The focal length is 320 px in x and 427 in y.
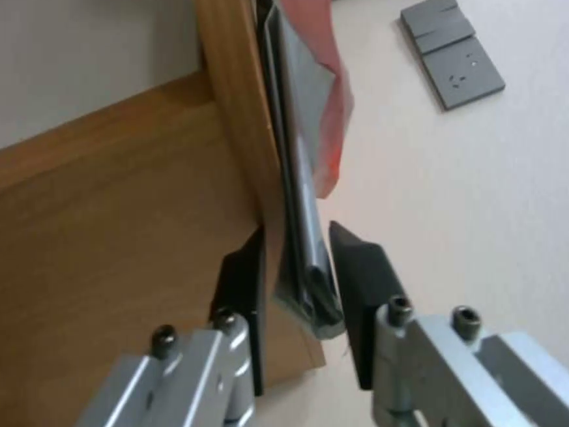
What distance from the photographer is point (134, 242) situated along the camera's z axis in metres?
0.125

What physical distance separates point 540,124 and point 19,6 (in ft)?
1.765

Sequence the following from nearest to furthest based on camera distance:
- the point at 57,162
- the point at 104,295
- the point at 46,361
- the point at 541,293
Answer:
the point at 57,162
the point at 104,295
the point at 46,361
the point at 541,293

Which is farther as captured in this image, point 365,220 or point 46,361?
point 365,220

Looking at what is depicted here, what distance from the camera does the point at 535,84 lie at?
1.469ft

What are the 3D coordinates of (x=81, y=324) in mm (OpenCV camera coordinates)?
(-106, 43, 161)

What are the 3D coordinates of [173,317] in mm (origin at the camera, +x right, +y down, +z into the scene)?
(-62, 43, 173)

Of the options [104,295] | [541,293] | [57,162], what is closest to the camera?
[57,162]

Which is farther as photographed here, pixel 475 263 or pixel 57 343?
pixel 475 263

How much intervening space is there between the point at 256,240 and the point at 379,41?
49.9 centimetres

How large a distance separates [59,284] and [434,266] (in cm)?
37.1

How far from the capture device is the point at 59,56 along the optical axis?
3.99 inches

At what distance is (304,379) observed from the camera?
358mm

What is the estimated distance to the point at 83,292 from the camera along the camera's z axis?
141 mm

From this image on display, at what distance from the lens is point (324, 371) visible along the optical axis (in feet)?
1.173

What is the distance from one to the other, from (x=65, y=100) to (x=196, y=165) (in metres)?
0.041

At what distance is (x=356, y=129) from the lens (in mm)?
477

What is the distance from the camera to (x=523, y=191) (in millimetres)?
395

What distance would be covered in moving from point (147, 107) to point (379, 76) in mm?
477

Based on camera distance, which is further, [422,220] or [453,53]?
[453,53]

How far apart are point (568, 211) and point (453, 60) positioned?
0.219 m

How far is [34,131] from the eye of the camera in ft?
0.305

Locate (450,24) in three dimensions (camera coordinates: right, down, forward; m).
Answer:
(0.266, -0.228, 0.510)
